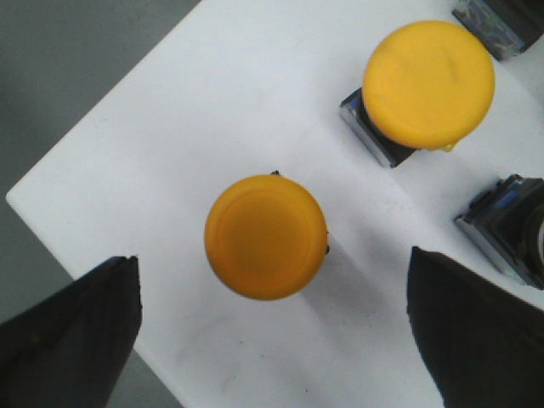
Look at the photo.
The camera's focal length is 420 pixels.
Prompt: Farther one, point (429, 339) or point (439, 17)?
A) point (429, 339)
B) point (439, 17)
Response: B) point (439, 17)

Prompt: Give me the range from the camera to point (523, 22).
A) 11.2 centimetres
B) 35.1 centimetres
C) 24.0 centimetres
D) 16.4 centimetres
Response: D) 16.4 centimetres

Prompt: point (307, 205) vs point (303, 362), which is further away
A) point (307, 205)
B) point (303, 362)
Response: B) point (303, 362)

Prompt: point (133, 321) or point (511, 122) nearer to camera
A) point (511, 122)
B) point (133, 321)
Response: B) point (133, 321)

Prompt: how far is it point (429, 339) to point (307, 205)
A) 2.7 centimetres
B) 4.8 centimetres
Response: B) 4.8 centimetres

